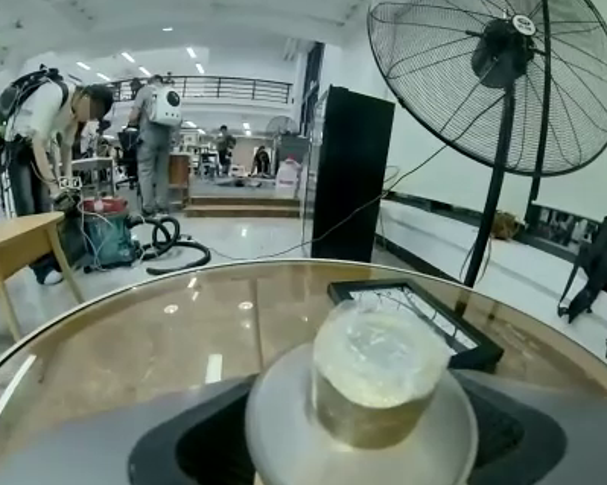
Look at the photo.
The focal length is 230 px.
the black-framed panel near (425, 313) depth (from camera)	20.9 centimeters
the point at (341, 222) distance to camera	135.2 centimeters
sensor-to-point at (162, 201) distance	279.0 centimeters
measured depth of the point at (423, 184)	171.0 centimeters
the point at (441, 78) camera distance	47.6 centimeters
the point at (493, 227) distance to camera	97.9 centimeters
